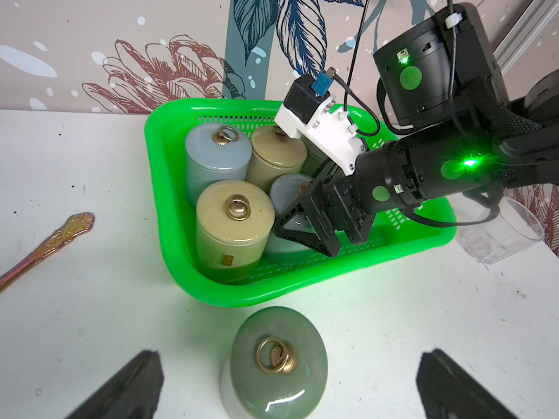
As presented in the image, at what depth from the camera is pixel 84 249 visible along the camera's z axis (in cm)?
32.1

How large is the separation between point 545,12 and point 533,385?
2.302 ft

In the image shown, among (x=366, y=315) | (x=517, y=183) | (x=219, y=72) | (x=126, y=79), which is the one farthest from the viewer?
(x=219, y=72)

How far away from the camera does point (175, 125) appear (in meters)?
0.354

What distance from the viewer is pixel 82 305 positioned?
288mm

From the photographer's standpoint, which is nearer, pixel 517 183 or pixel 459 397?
pixel 459 397

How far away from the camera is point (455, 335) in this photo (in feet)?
1.234

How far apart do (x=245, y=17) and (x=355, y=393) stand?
53.1 cm

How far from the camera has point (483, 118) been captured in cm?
17.9

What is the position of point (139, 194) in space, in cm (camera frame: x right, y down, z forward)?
(-18.5, -2.0, 38.1)

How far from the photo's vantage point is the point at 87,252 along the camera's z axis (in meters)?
0.319

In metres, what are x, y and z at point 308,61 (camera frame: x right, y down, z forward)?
(0.061, -0.282, 0.555)

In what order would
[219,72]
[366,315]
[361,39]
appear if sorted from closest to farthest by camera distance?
[366,315], [219,72], [361,39]

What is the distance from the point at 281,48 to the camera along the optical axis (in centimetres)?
51.7

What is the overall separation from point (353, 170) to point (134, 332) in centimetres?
26.0

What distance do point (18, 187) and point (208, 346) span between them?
28.7 cm

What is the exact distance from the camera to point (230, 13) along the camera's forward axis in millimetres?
449

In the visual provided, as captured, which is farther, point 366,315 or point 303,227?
point 366,315

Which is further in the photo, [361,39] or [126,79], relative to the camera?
[361,39]

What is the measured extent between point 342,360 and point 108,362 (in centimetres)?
23.7

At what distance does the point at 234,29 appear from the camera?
0.468 metres

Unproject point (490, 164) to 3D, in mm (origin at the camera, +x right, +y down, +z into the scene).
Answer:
(147, -29, 186)

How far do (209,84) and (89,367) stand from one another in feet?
1.431
